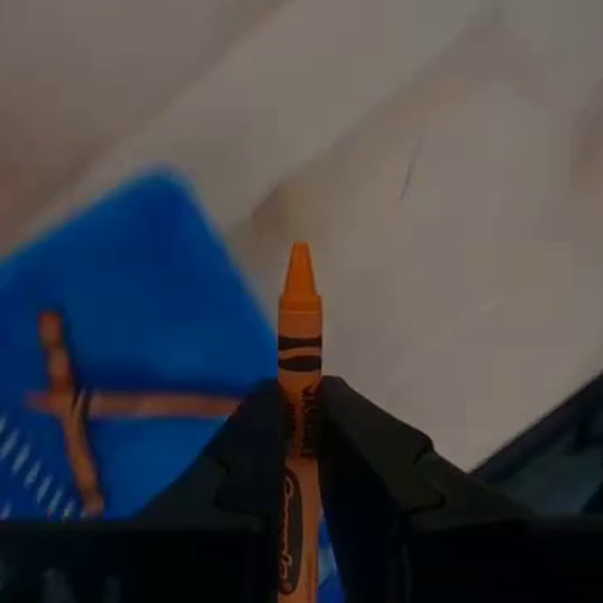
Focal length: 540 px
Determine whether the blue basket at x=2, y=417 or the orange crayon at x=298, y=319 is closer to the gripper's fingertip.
the orange crayon

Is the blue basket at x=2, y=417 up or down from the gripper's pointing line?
down

